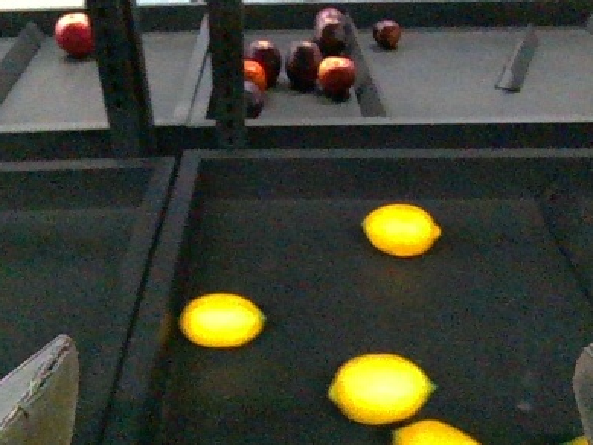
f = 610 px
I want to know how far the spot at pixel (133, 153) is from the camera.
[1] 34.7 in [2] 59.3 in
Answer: 1
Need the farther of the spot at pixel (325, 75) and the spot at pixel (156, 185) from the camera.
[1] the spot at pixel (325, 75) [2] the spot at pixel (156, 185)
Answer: 1
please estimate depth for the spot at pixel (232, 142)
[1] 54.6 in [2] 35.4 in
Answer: 2
